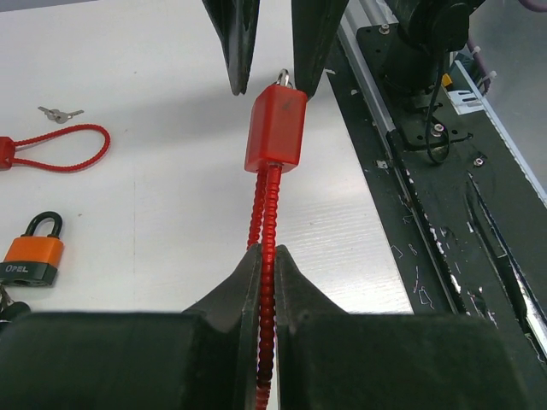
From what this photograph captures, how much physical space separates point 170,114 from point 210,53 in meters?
0.11

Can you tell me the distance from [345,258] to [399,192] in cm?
10.6

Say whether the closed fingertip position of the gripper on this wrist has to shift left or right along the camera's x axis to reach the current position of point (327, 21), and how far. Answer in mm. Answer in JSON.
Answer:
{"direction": "right", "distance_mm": 26}

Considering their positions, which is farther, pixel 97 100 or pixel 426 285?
pixel 97 100

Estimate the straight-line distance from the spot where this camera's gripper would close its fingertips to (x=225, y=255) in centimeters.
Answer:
16.8

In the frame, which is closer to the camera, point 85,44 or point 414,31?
point 414,31

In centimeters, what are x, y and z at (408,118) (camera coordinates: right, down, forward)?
(14.7, -10.2, 36.8)

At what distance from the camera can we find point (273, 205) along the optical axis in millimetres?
128

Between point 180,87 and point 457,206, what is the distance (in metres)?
0.34

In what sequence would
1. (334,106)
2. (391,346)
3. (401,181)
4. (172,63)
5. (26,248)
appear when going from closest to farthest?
1. (391,346)
2. (26,248)
3. (401,181)
4. (334,106)
5. (172,63)

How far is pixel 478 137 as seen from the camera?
361 millimetres

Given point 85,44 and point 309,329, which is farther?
point 85,44

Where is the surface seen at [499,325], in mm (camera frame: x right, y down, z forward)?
(190, 98, 278)

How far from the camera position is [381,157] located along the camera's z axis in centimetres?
37.9

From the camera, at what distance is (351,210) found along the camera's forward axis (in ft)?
1.08

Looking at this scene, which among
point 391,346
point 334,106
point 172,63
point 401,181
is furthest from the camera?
point 172,63

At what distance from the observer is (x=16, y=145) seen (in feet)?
1.19

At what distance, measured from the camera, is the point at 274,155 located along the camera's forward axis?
0.13 m

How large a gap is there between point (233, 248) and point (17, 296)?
19.8 centimetres

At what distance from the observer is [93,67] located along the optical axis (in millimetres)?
429

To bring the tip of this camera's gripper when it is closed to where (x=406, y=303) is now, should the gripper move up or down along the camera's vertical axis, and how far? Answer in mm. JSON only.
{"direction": "down", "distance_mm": 63}

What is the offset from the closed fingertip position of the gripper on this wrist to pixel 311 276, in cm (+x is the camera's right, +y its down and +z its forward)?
(3.6, 4.2, 15.1)

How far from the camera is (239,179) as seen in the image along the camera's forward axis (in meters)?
0.35

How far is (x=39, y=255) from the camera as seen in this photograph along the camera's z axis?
29.3cm

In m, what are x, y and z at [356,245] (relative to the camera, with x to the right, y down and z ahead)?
(0.077, 0.034, 0.314)

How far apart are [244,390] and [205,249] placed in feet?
0.84

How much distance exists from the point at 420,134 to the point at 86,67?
422 mm
